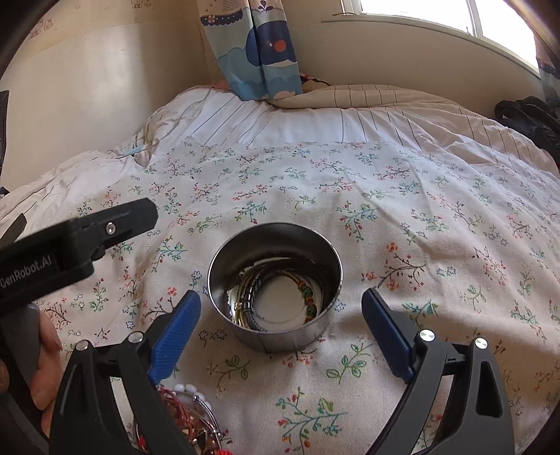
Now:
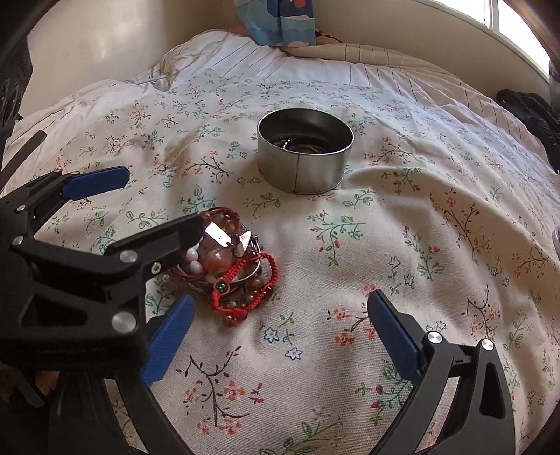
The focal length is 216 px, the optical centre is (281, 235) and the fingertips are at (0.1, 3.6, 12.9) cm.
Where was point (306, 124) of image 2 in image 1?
[285, 238]
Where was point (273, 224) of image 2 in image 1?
[239, 403]
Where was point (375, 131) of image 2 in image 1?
[375, 231]
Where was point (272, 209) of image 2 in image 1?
[238, 381]
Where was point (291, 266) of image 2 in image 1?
out of view
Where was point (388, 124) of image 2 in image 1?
[393, 214]
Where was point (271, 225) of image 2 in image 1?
[236, 404]
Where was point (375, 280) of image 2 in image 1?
out of view
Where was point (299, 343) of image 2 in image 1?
out of view
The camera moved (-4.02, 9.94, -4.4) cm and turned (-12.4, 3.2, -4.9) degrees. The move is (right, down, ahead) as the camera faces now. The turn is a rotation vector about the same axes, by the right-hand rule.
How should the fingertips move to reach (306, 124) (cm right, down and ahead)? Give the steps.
Match in image 1: (285, 238)
Lens distortion: too large to triangulate
Estimated depth ≈ 23.3 cm
Right of the camera ≈ 3.0 cm
Down from the camera ≈ -13.2 cm
From the fingertips = (right, down, depth) - fingertips = (3.0, -13.2, 23.3) - (0.1, 3.6, 12.9) = (2.9, -16.8, 10.4) cm
Would closing now pinch that exact spot? no
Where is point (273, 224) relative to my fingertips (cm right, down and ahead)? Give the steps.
Match in image 1: (239, 403)
Lens distortion: too large to triangulate
Estimated depth ≈ 18.3 cm
Right of the camera = (x - centre x) · depth / focal length = (273 - 281) · 18.3 / 216 = -0.7 cm
Down from the camera = (y - centre y) · depth / focal length = (224 - 235) · 18.3 / 216 = -0.9 cm
From the fingertips = (right, down, depth) - fingertips = (-0.7, -0.9, 18.3) - (0.1, 3.6, 12.9) = (-0.8, -4.5, 5.4) cm
Would closing now pinch that exact spot? no
